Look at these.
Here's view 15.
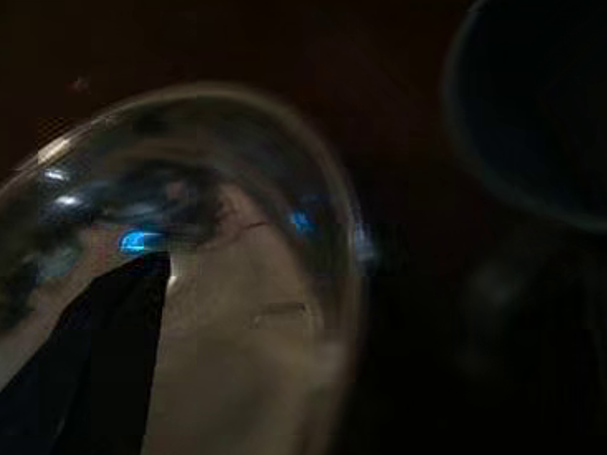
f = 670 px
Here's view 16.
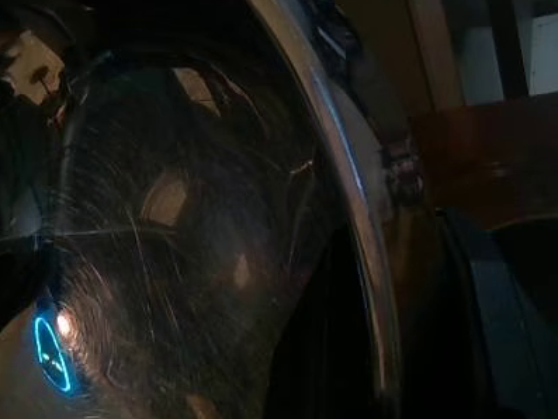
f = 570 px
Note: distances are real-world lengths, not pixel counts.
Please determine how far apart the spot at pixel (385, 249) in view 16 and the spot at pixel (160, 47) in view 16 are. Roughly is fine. 4in or so.
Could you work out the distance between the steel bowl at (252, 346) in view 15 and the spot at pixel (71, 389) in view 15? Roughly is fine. Close to 5in.
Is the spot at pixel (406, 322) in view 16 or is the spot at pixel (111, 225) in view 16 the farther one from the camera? I'd go with the spot at pixel (111, 225) in view 16.
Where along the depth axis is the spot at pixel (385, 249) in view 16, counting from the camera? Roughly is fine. It's about 3in away.
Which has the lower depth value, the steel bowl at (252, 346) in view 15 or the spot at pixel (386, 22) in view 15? Pretty sure it's the steel bowl at (252, 346) in view 15.
